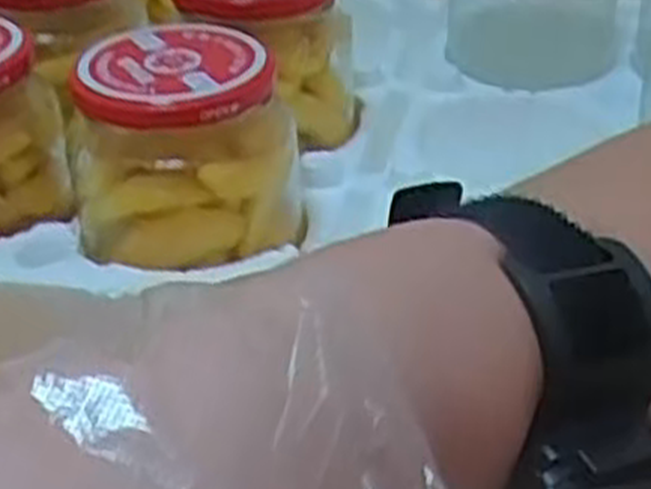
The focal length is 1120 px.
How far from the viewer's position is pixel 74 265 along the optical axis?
15.95 inches

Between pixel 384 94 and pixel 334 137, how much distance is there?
4.9cm

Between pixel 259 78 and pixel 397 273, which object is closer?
pixel 397 273

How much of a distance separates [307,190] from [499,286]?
22.9 centimetres

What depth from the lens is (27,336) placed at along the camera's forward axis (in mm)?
407

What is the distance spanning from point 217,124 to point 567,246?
0.556ft

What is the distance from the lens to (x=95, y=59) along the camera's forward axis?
0.402m

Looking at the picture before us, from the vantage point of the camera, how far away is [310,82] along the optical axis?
0.483 m

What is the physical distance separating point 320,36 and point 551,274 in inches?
10.35

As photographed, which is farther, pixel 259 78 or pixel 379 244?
pixel 259 78

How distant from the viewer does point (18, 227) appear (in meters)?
0.435

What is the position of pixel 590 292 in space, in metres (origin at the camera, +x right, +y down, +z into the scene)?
(0.058, 0.011, 0.241)

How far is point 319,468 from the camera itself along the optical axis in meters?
0.182

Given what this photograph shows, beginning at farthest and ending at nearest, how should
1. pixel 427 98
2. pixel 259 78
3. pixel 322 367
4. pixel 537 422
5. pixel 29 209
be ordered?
pixel 427 98
pixel 29 209
pixel 259 78
pixel 537 422
pixel 322 367

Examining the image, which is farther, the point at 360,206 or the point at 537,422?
the point at 360,206

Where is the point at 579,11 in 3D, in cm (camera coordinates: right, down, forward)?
(13.0, -11.9, 56.4)

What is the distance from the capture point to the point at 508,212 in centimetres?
26.0

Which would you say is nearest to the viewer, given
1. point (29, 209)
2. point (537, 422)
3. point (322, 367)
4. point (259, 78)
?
point (322, 367)

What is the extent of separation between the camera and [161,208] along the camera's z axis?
0.395 meters

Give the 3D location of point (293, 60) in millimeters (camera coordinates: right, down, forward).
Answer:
(-13, -76, 469)

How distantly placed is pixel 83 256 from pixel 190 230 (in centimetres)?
4.3

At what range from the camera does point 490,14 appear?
561mm

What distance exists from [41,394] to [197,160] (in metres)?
0.235
